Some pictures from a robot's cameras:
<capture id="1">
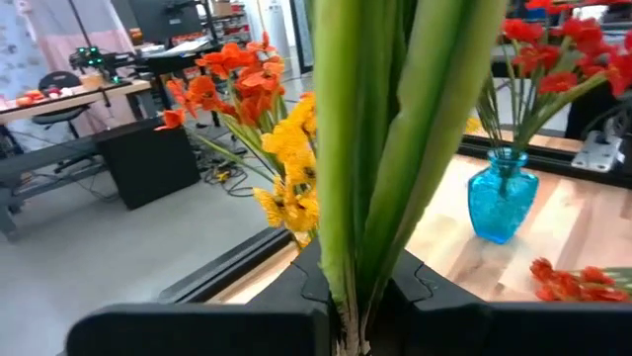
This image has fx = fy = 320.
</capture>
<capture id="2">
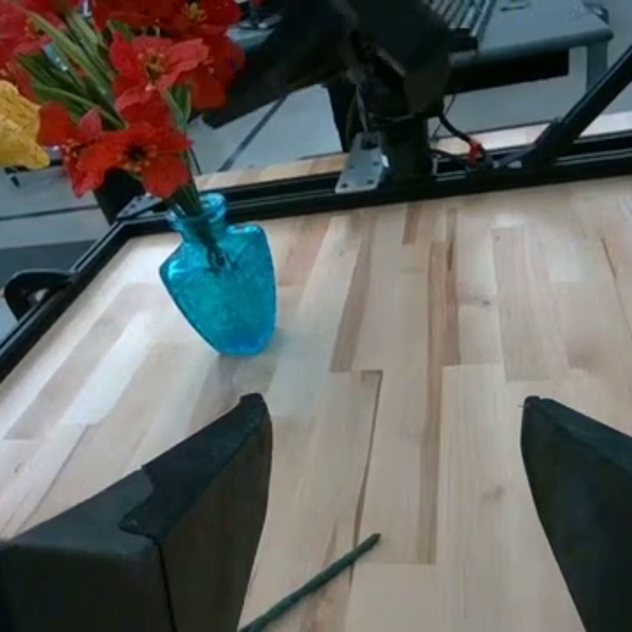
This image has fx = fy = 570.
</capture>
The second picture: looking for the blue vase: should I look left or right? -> Left
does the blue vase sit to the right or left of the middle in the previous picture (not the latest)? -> Right
